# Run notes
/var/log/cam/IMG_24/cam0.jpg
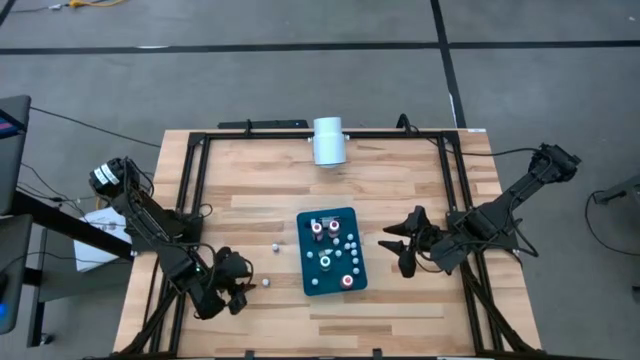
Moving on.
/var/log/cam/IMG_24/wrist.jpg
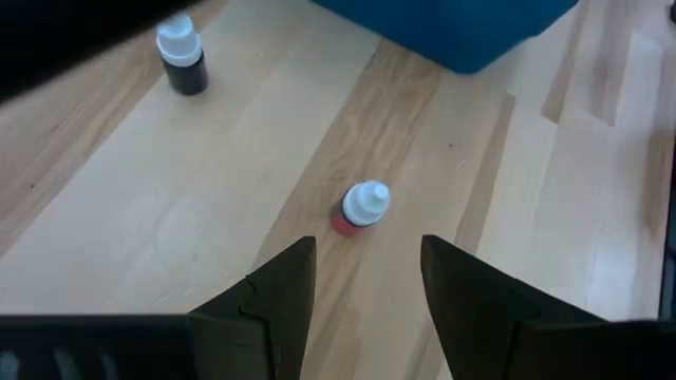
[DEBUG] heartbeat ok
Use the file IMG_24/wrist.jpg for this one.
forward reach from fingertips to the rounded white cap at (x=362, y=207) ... 36 mm.
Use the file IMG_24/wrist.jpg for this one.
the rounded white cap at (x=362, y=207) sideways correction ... Left by 1 mm.
